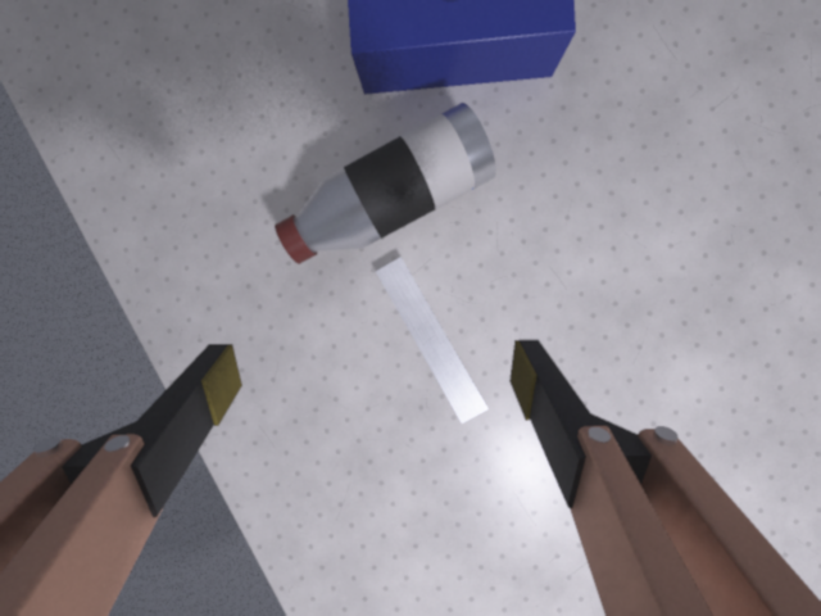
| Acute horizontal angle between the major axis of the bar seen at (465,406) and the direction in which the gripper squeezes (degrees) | 61 deg |
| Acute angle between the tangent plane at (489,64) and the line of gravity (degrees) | 0 deg |
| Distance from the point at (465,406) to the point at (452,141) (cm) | 17.1 cm |
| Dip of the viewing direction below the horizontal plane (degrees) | 87 deg |
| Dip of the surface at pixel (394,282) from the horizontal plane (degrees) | 0 deg |
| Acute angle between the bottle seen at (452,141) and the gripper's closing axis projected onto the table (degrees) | 27 deg |
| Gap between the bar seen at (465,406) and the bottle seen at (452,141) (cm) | 1.8 cm |
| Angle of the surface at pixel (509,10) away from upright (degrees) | 90 deg |
